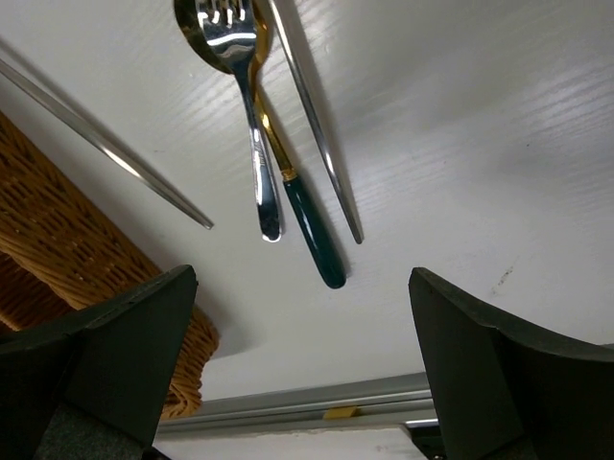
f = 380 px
### Report the distance the gold spoon seen at (x=329, y=264) lies ahead of the fingertips along the gripper's heading. Report lengths in millimeters.
54 mm.

### Report the distance the silver fork seen at (x=226, y=21) lies ahead of the fingertips along the gripper's heading. Report lengths in millimeters.
90 mm.

### left shift needed to align gripper with the silver fork seen at (x=226, y=21)? (yes/no)
Yes.

### Looking at the image, how far left or right of the fingertips is the gold spoon seen at (x=329, y=264)? Report lengths in millimeters.
Right: 14 mm.

